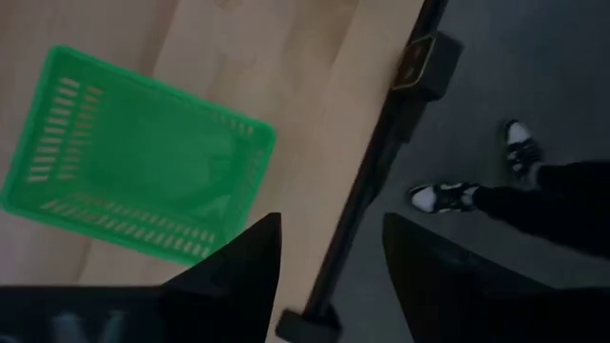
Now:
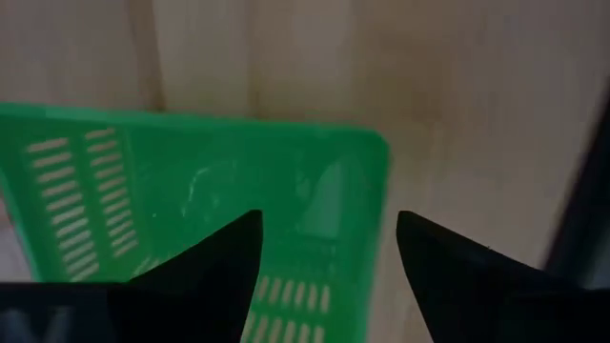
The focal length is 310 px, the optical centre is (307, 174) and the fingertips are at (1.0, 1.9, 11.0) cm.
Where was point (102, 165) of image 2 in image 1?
[86, 109]
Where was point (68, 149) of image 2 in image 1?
[77, 90]
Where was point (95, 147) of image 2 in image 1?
[90, 97]
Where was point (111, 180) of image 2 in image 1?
[84, 122]
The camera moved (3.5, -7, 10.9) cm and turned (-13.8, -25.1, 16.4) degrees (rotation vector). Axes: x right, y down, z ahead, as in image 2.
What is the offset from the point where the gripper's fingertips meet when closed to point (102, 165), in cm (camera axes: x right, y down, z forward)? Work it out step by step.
In image 1: (86, 109)
Lens distortion: small
With the camera's turn undone = (86, 109) rotated by (13.8, 25.1, -16.4) degrees = (226, 87)
Shift in x = 226 - 102 = 124 px
Pixels from centre = 226 - 307 = -81 px
Depth = (focal length * move right - pixels from centre * move ahead) / shift = (310 * 3.5 - (-81) * 10.9) / 124 = (1085 - (-882.9)) / 124 = 1967.9 / 124 = 15.9 cm
Right of the camera ≈ -10.7 cm
Down from the camera ≈ -0.5 cm
Offset = (right, down, depth) - fingertips = (-10.7, -0.5, 15.9) - (1.0, 1.9, 11.0) = (-11.7, -2.4, 4.9) cm
Is that point where the fingertips would close? no
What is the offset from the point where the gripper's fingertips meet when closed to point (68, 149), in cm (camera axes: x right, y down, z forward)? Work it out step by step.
In image 1: (77, 90)
Lens distortion: small
With the camera's turn undone = (77, 90) rotated by (13.8, 25.1, -16.4) degrees = (214, 73)
Shift in x = 214 - 68 = 146 px
Pixels from centre = 214 - 307 = -93 px
Depth = (focal length * move right - pixels from centre * move ahead) / shift = (310 * 3.5 - (-93) * 10.9) / 146 = (1085 - (-1013.7)) / 146 = 2098.7 / 146 = 14.4 cm
Right of the camera ≈ -11.3 cm
Down from the camera ≈ -1.2 cm
Offset = (right, down, depth) - fingertips = (-11.3, -1.2, 14.4) - (1.0, 1.9, 11.0) = (-12.3, -3.1, 3.4) cm
Is that point where the fingertips would close? no
